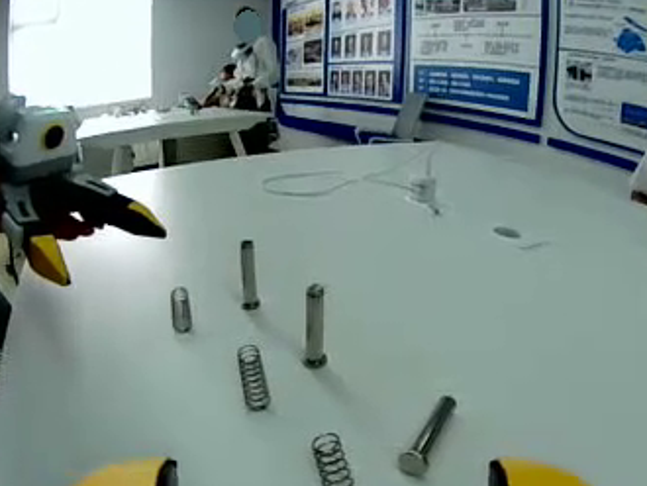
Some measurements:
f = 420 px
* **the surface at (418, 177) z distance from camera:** 64.5 cm.
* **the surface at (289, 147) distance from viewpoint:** 492.8 cm.
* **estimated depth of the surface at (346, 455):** 20.2 cm.
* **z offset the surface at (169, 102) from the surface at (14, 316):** 413.8 cm.
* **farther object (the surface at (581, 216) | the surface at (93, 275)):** The surface at (581, 216).
